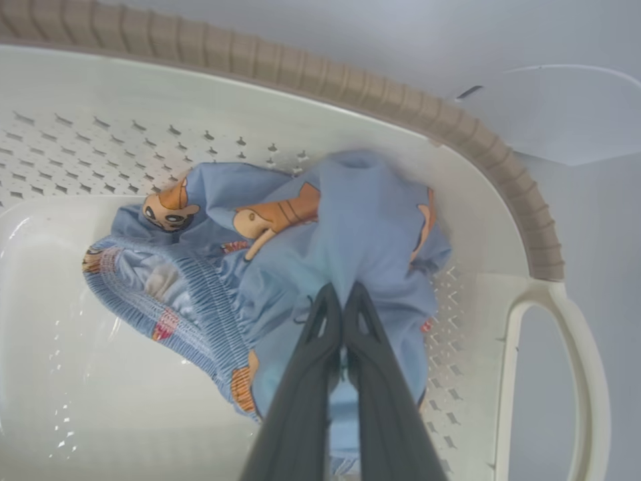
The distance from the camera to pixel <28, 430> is 21 cm.
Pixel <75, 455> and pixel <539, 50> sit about 34 cm from each other.
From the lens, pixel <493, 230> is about 12 cm away.
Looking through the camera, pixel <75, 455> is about 21 cm away.
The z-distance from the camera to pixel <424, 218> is 12 cm.
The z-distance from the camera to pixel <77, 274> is 21 cm.
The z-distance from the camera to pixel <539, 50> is 12 cm.
